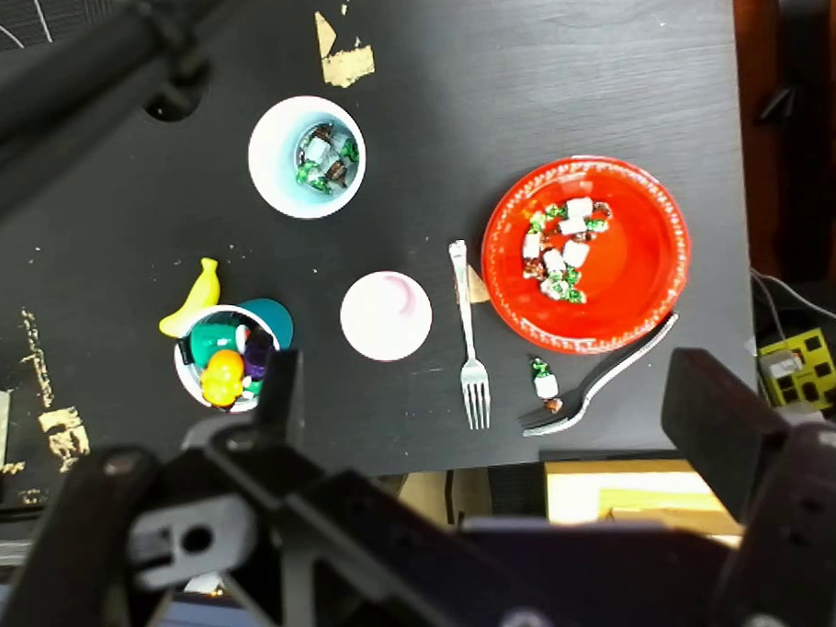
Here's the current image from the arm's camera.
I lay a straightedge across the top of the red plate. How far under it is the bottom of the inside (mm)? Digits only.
47
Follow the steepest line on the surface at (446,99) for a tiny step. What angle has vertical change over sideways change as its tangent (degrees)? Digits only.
0
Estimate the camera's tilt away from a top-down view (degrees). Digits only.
14
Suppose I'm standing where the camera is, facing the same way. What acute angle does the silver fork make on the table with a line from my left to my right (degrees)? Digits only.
81
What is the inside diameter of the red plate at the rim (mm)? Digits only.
162
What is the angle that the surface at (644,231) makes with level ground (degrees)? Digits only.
51
